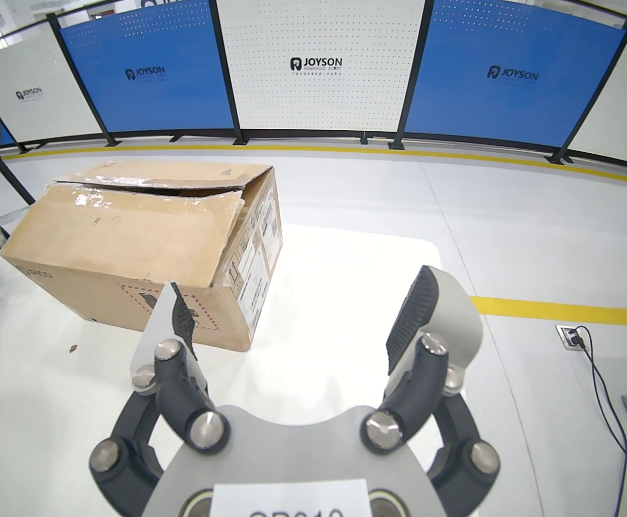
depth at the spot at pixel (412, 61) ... 66 inches
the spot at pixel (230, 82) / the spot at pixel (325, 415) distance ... 98 inches
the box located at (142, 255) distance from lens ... 10 inches
